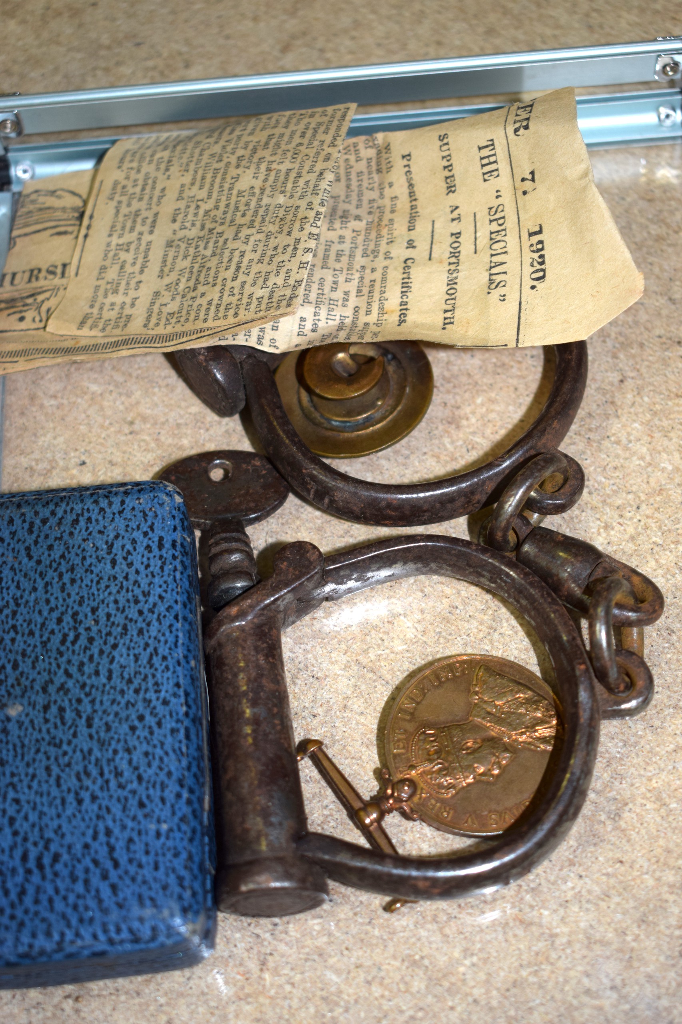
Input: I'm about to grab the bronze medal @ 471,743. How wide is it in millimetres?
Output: 36 millimetres
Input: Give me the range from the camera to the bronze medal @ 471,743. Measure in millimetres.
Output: 274 millimetres
